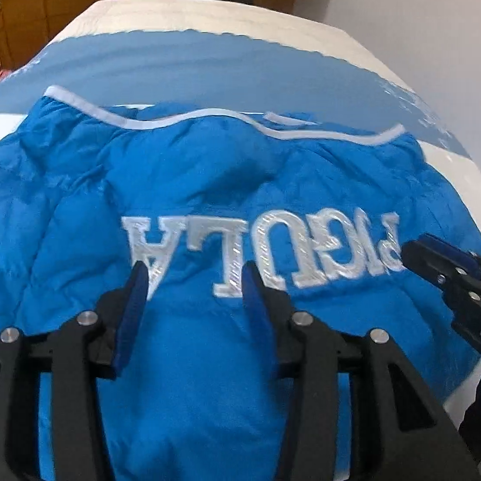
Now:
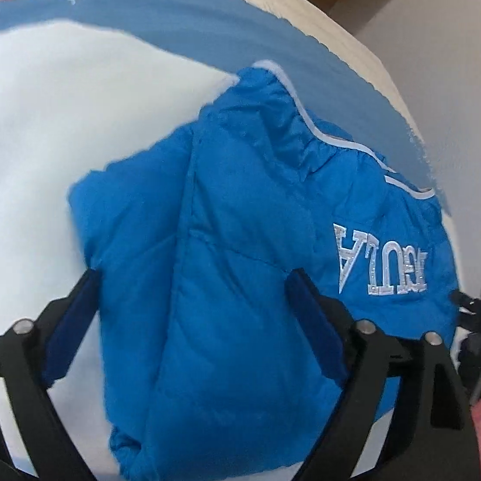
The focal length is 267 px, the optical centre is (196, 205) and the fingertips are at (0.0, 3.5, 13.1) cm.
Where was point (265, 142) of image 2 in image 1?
[22, 162]
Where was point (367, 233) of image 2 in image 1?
[187, 216]
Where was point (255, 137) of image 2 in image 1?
[7, 162]
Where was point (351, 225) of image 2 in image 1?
[158, 212]
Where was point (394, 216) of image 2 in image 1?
[296, 178]
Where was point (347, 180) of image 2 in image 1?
[152, 160]
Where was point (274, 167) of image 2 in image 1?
[28, 182]
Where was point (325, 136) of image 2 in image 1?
[145, 123]
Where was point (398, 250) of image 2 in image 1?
[294, 222]
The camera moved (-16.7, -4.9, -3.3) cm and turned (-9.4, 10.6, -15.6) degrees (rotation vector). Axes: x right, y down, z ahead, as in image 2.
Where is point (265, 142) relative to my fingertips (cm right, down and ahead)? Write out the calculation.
In image 1: (22, 162)
Lens distortion: too large to triangulate
Estimated depth ≈ 15.4 cm
Right of the camera ≈ 4.2 cm
Down from the camera ≈ -3.8 cm
From the fingertips = (right, down, depth) − fingertips = (4.2, -3.8, 15.4) − (0.0, 3.5, 13.1) = (4.2, -7.3, 2.3) cm
Would the fingertips close on that exact spot? no
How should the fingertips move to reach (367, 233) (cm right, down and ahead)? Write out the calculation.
In image 1: (187, 216)
Lens distortion: too large to triangulate
Estimated depth ≈ 18.8 cm
Right of the camera ≈ 14.2 cm
Down from the camera ≈ 2.3 cm
From the fingertips = (right, down, depth) − fingertips = (14.2, 2.3, 18.8) − (0.0, 3.5, 13.1) = (14.2, -1.2, 5.7) cm
Would the fingertips close on that exact spot? no
